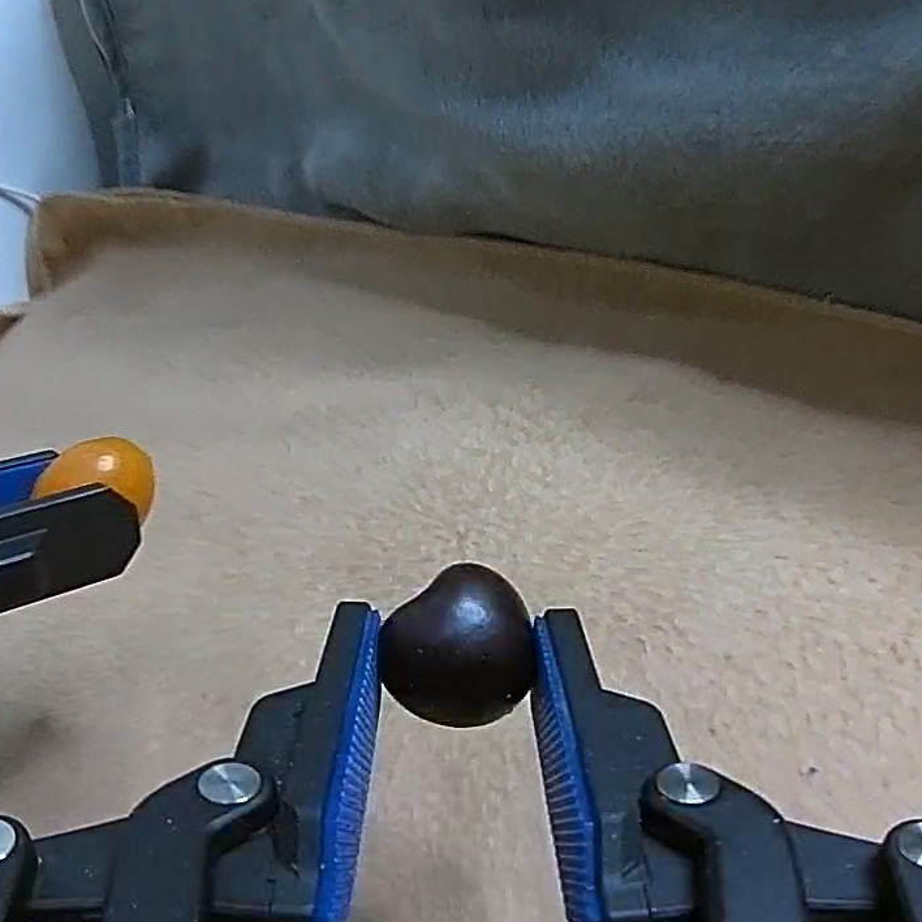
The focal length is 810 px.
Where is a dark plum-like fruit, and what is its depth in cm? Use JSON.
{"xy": [457, 649], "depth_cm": 11.2}
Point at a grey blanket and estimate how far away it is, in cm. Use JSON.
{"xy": [913, 20], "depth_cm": 15.9}
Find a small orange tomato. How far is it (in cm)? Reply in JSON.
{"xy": [103, 460], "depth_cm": 15.6}
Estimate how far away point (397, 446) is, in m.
0.256
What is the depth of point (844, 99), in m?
0.181
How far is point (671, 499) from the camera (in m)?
0.222
